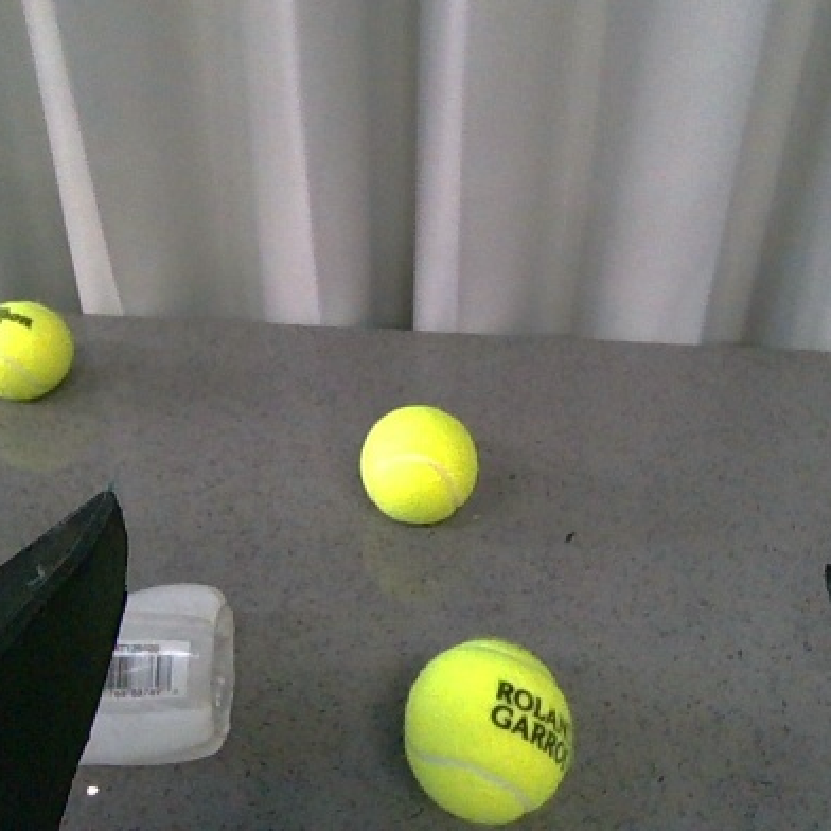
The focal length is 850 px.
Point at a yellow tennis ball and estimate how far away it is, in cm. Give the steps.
Location: (486, 715)
Edges: (414, 768), (562, 694)
Apparent size = √((562 - 414)² + (768 - 694)²) = 165 px
Real size ≈ 6.5 cm
Distance from the camera = focal length × real size / apparent size = 850 × 6.5 / 165 = 33.5 cm
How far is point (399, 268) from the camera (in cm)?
70.5
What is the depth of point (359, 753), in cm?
36.9
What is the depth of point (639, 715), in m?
0.388
